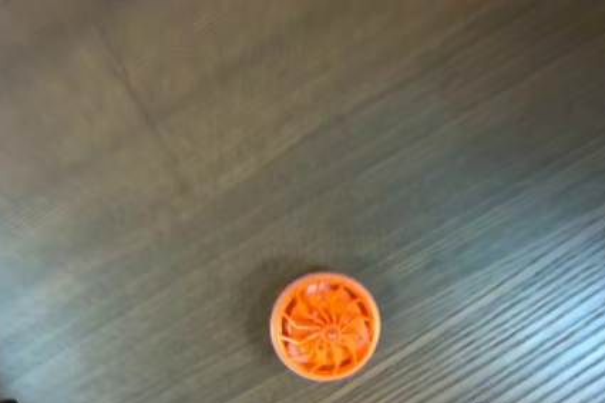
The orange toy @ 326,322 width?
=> 2.0 in.
